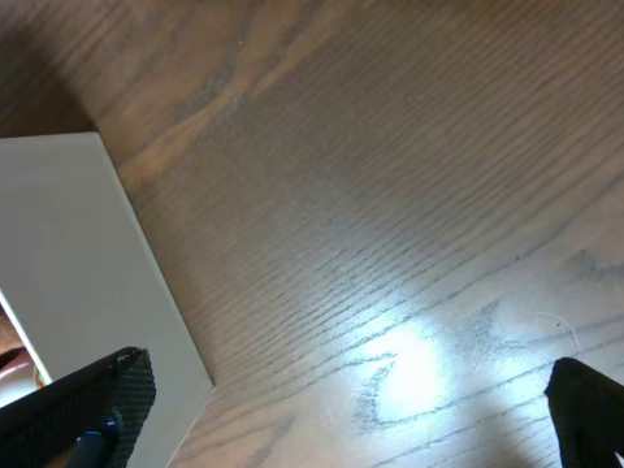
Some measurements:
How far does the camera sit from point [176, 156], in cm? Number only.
25.9
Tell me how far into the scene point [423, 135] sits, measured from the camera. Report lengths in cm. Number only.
23.1
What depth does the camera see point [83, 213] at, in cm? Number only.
23.3
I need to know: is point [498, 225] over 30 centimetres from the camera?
no
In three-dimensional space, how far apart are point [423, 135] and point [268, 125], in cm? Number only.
8.8
